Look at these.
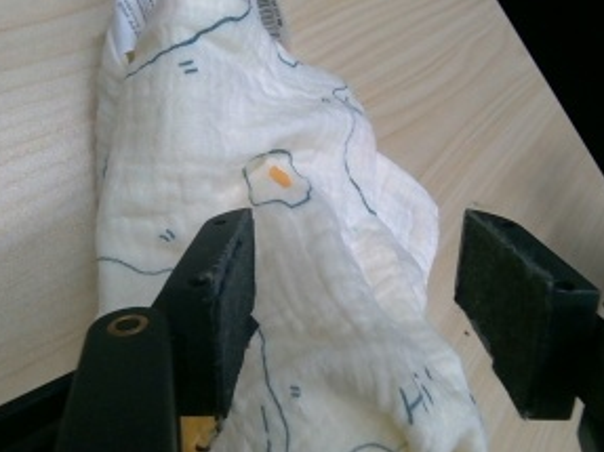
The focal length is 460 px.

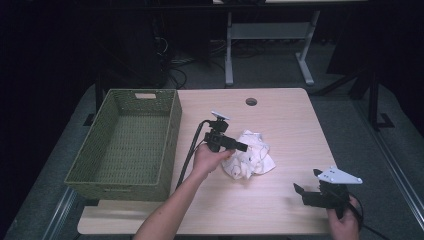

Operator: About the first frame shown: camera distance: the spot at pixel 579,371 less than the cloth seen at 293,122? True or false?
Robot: True
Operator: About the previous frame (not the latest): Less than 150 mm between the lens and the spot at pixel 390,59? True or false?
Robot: False
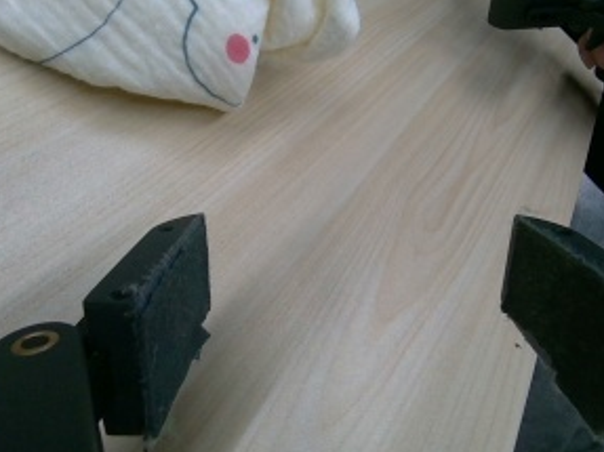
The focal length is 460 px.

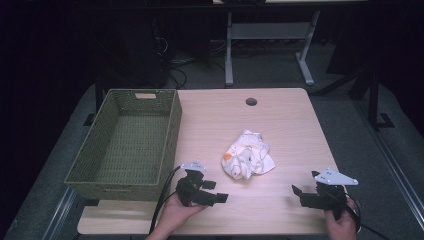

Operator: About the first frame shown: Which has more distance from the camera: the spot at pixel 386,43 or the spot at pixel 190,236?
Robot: spot at pixel 386,43
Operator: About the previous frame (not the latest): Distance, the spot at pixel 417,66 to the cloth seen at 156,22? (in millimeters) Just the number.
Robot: 164
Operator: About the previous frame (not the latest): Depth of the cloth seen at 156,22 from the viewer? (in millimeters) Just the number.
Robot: 135
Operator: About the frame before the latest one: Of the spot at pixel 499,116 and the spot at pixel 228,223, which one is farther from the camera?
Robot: spot at pixel 499,116
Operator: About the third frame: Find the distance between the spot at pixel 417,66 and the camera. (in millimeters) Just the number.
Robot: 254
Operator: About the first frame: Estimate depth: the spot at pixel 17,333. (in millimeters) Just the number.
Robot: 130
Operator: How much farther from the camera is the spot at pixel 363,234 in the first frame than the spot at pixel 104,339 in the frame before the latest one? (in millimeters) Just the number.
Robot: 120
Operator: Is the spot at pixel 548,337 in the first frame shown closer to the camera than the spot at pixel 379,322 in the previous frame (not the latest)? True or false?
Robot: True
